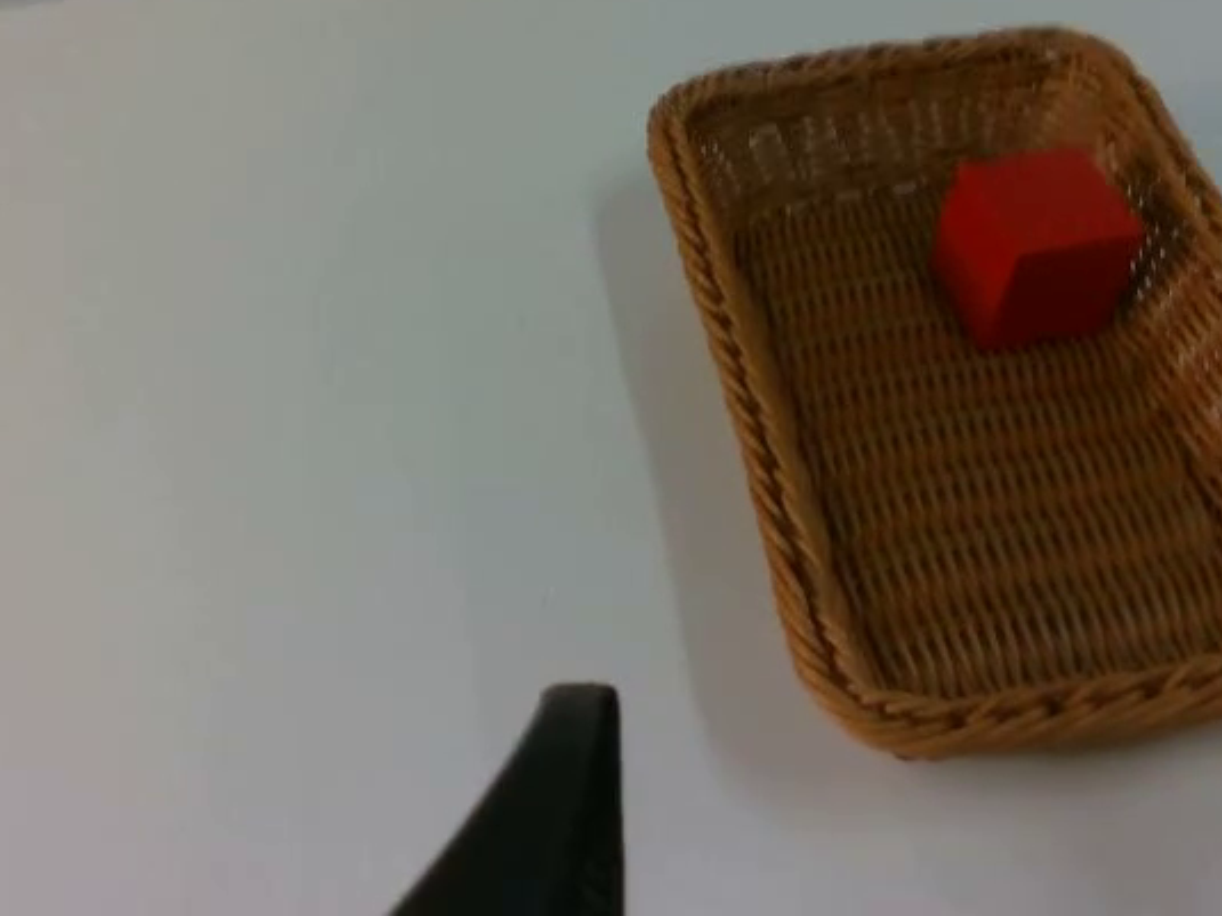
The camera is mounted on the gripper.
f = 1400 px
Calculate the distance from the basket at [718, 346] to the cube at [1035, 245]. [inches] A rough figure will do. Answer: Roughly 5 inches
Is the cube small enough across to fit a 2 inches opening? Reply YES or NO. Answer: NO
